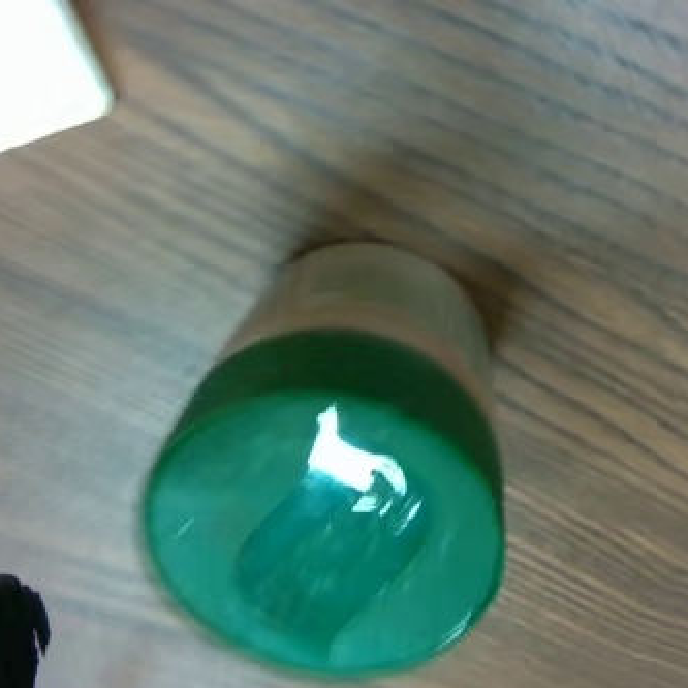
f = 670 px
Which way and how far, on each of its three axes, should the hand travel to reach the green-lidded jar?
It needs 10 mm to the left, 5 mm up and 22 mm forward.
